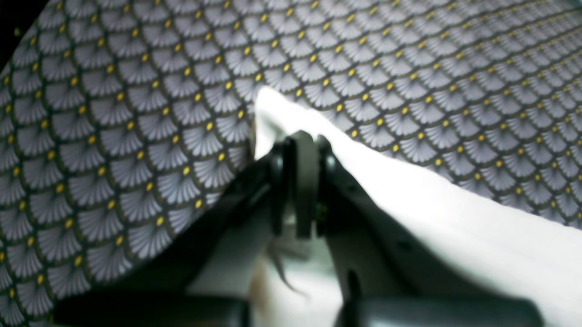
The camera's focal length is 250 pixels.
The distance from the camera to the spot at <446, 154> comes out to 21.7 cm.
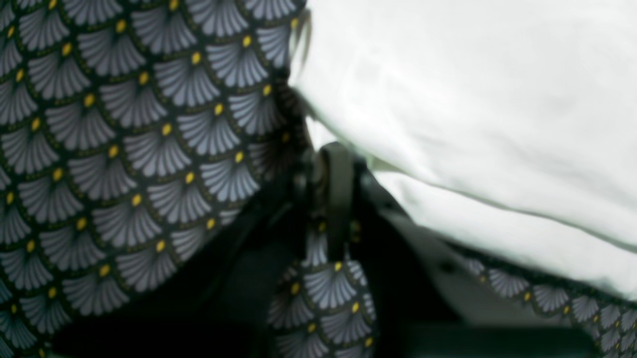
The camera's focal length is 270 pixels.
The distance from the camera to the spot at <58, 53> comes out to 13.1 cm.
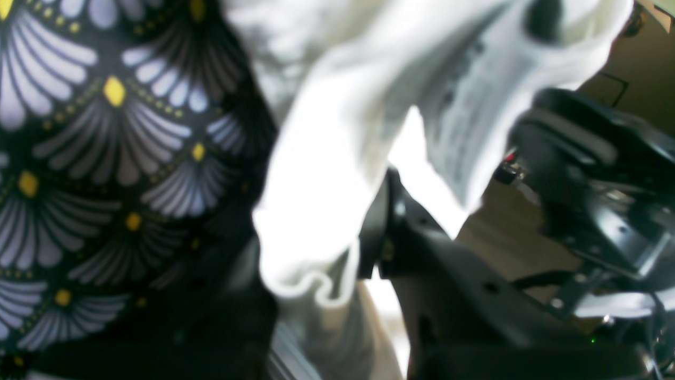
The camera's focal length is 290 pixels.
The distance from the camera to the spot at <172, 237> comes out to 10.0 cm.
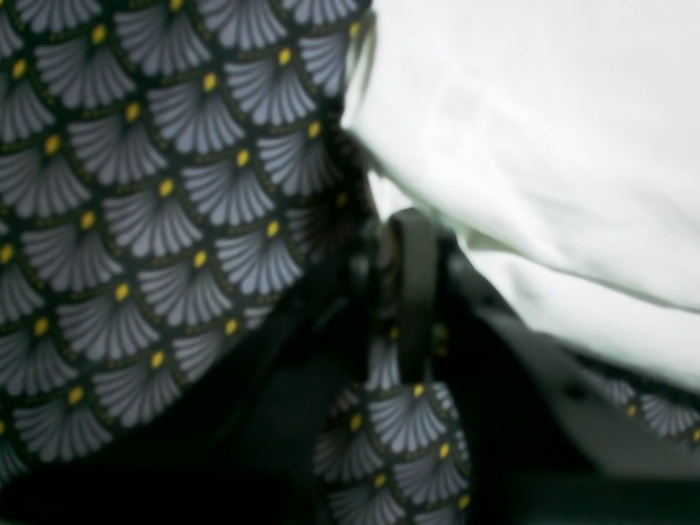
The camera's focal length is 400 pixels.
The distance from the camera to the spot at <130, 379> comes out to 15.2 cm.
